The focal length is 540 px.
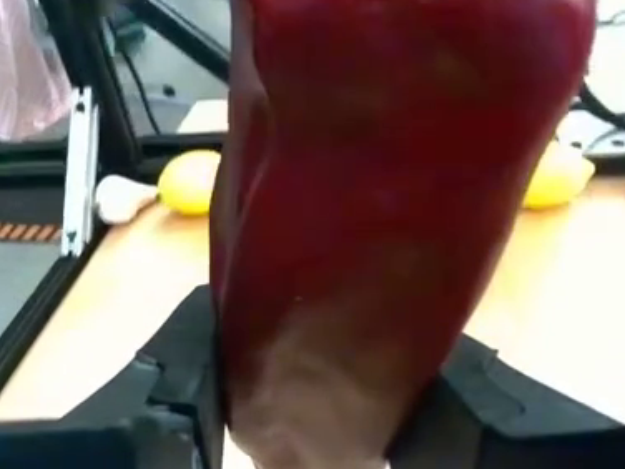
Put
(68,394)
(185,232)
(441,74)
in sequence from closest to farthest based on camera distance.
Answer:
(441,74)
(68,394)
(185,232)

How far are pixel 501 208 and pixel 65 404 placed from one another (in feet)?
1.118

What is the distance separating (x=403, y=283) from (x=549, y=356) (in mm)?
293

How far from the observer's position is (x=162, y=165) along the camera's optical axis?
1.717 feet

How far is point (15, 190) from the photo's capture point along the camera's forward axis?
1.822 ft

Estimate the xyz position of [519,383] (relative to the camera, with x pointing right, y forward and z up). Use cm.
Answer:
(2.5, 7.0, -1.8)

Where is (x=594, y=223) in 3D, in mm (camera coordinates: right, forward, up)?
(202, 415, 8)

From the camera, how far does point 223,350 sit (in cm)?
8.1

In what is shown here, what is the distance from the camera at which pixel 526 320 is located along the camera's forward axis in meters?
0.351

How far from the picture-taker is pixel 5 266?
44.7 centimetres

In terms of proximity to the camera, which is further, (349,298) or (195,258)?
(195,258)

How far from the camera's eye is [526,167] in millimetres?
61

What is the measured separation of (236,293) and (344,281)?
0.016 metres

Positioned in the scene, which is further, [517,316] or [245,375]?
[517,316]

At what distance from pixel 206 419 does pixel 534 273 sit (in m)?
0.354

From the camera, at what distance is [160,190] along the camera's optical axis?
46.8 cm

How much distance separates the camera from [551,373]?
320 millimetres

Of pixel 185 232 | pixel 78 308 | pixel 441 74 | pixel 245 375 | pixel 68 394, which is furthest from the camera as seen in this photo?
pixel 185 232

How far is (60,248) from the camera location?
45.9 centimetres

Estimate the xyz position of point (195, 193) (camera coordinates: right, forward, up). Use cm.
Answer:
(-10.1, 45.4, 3.5)

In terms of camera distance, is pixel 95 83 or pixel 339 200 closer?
pixel 339 200

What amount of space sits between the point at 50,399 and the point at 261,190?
0.336 m

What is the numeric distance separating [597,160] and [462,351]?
43.0cm
